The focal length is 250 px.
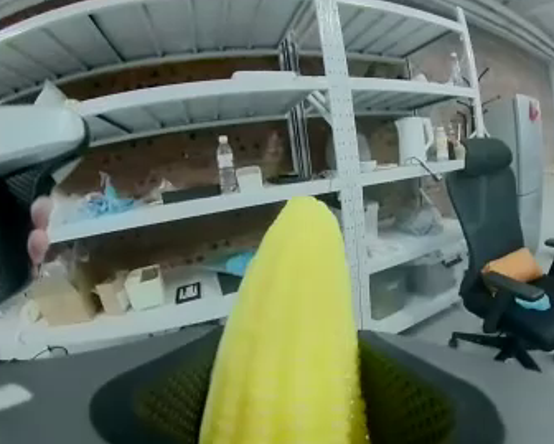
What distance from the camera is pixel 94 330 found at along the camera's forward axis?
843 mm

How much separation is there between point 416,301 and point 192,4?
1.933m

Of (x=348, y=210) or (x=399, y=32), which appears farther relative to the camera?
(x=399, y=32)

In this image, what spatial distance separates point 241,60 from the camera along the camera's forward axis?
1.365 m

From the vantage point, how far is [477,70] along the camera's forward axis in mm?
1822

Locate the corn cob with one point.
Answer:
[286, 401]

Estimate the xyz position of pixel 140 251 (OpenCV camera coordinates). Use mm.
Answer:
(-842, 188, 1444)

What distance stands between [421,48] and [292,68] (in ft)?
3.096

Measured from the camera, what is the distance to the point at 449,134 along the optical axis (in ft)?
4.060

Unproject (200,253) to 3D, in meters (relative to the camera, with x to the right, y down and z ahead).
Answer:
(-0.484, 0.199, 1.537)

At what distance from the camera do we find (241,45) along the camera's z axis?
1272 mm

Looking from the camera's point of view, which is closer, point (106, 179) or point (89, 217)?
point (89, 217)

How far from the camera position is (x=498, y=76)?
1912mm

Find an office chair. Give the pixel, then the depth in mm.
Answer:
(487, 203), 929 mm

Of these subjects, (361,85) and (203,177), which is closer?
(361,85)

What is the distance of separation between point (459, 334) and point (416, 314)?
0.265 meters

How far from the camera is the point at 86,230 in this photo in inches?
30.70

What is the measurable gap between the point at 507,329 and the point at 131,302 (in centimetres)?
150.5

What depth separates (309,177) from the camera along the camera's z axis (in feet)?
3.263
